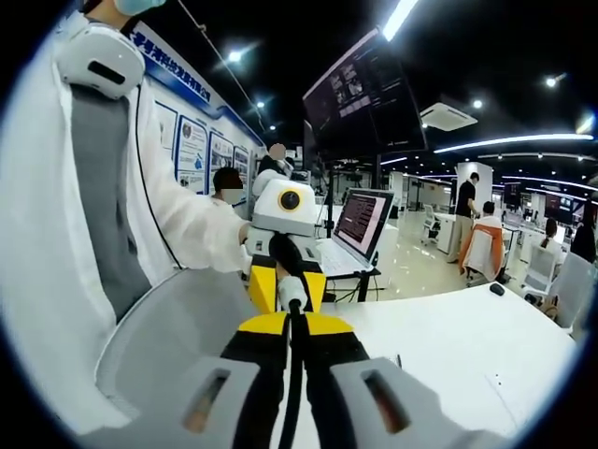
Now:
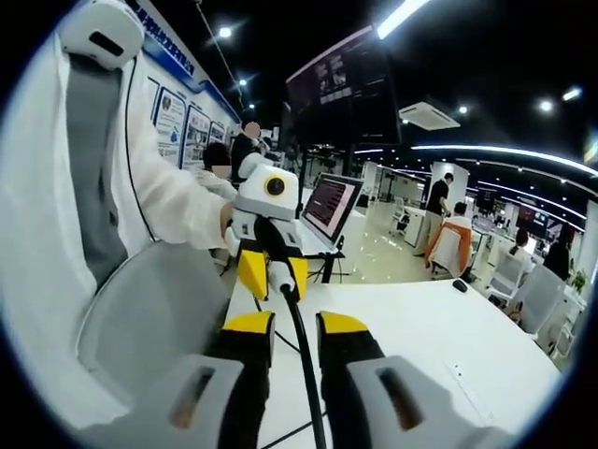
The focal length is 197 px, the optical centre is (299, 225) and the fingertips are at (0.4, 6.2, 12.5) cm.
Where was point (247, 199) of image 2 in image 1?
[261, 216]
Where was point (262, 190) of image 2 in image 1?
[276, 205]
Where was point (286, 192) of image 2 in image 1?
[302, 205]
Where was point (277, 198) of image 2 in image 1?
[293, 213]
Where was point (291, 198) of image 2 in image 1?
[307, 212]
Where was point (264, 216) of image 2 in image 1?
[282, 232]
